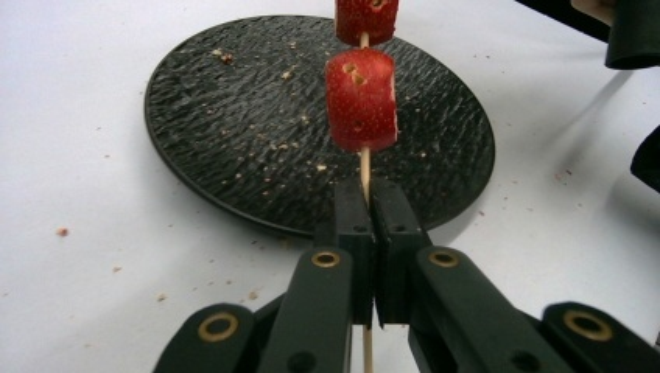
Which object, point (151, 129) or the plate located at (249, 117), has more distance to the camera? plate located at (249, 117)
How far from the camera would you say point (358, 218) is (mm)? Leave out the unit. 84
What distance separates point (422, 114) from the plate located at (249, 117) (mm)? Leave out the unit. 115
Quick one: point (400, 184) or point (416, 356), which is farther out from the camera? point (400, 184)
Check: point (516, 198) nearer than 100 mm to camera? Write 1 for yes and 0 for no. 0
